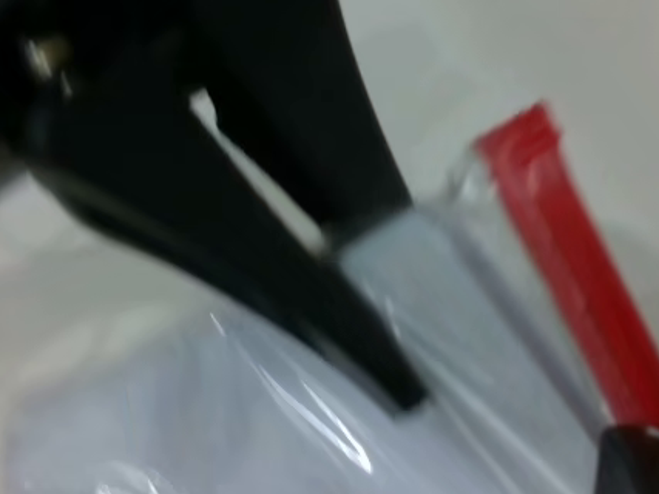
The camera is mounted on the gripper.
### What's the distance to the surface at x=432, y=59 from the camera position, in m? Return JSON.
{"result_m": 0.366}

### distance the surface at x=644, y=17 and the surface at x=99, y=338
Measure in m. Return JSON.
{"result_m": 0.228}

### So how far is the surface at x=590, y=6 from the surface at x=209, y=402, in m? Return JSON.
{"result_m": 0.198}

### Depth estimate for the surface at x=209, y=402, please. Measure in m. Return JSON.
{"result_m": 0.311}

